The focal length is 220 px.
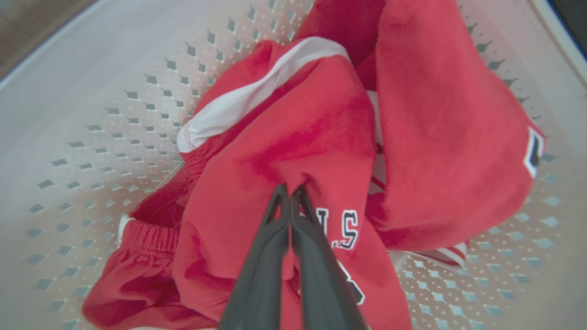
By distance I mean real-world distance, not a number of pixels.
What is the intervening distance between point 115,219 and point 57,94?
0.372ft

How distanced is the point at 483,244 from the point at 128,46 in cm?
24.2

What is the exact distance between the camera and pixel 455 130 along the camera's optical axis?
0.084m

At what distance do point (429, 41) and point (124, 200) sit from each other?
0.760 feet

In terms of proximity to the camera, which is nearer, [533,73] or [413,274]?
[533,73]

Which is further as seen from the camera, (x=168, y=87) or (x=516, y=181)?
(x=168, y=87)

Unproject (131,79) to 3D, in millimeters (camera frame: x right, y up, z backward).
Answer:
(-88, 53, -118)

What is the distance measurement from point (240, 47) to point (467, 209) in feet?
0.539

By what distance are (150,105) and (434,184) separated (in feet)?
0.555

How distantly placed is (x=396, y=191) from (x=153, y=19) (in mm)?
137

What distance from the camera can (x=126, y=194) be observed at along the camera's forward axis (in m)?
0.186

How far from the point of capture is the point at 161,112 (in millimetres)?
156

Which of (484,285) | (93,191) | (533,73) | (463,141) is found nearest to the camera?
(463,141)

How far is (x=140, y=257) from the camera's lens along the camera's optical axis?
138 mm

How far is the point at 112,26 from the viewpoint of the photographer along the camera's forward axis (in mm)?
90

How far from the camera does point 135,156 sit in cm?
17.2

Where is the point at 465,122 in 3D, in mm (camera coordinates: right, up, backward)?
(65, 20, -82)

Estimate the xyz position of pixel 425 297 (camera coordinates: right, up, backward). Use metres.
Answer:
(0.094, -0.087, -0.154)

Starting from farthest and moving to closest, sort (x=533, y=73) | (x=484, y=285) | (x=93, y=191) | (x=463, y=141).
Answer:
(x=93, y=191) > (x=484, y=285) > (x=533, y=73) > (x=463, y=141)

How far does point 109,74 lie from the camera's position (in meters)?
0.107

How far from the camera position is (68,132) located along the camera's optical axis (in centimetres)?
11.5

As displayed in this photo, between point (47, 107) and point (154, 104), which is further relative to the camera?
point (154, 104)

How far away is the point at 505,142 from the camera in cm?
8.4
